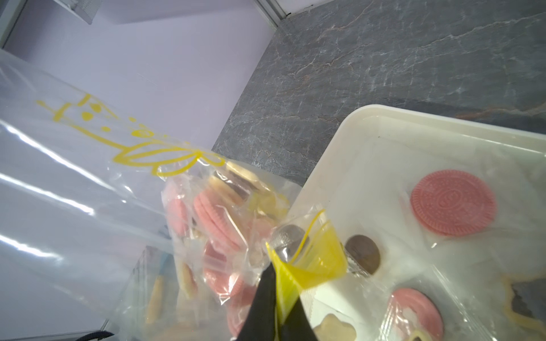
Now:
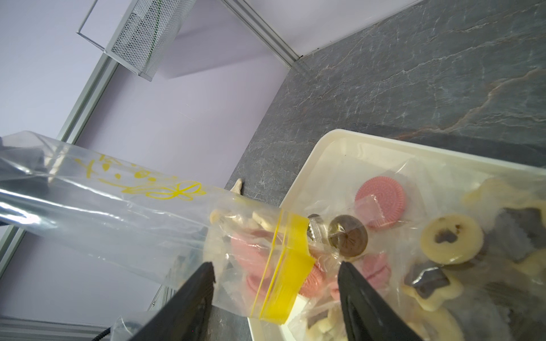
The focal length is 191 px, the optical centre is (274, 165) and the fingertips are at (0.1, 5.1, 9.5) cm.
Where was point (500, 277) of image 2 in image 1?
out of view
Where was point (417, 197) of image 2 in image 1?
[516, 200]
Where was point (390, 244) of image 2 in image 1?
[478, 260]
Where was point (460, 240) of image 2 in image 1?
out of view
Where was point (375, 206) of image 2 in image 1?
[448, 207]
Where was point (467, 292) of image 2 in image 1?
out of view
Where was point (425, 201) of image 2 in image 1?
[528, 204]
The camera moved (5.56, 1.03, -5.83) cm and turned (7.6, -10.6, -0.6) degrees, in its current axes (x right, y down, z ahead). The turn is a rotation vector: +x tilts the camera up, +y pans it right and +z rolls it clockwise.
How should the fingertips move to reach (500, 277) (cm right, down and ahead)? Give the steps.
In image 1: out of view, so can't triangulate
Depth ≈ 8.6 cm
Right of the camera ≈ 10.2 cm
Down from the camera ≈ 4.7 cm
From the fingertips = (right, down, depth) − fingertips = (10.2, 4.7, 8.6) − (0.1, 5.1, 9.5) = (10.1, -0.4, -0.9) cm
If I closed now, would that point be between the fingertips? no
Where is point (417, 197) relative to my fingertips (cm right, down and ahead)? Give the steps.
In image 1: (516, 200)
Lens distortion: small
Without the rotation = (516, 200) rotated by (-7.6, 10.6, 0.6) degrees = (653, 248)
Parallax in x = 653 − 417 = 236 px
Pixels from centre = 653 − 274 = 379 px
Depth = (focal length × move right − pixels from centre × move ahead) ÷ parallax = (191 × 5.56 − 379 × (-5.83)) ÷ 236 = (1061.96 − (-2209.57)) ÷ 236 = 3271.53 ÷ 236 = 13.9 cm
Right of the camera ≈ 10.5 cm
Down from the camera ≈ 2.2 cm
From the fingertips = (right, down, depth) − fingertips = (10.5, 2.2, 13.9) − (0.1, 5.1, 9.5) = (10.4, -2.9, 4.4) cm
If I closed now, would that point be between the fingertips? no
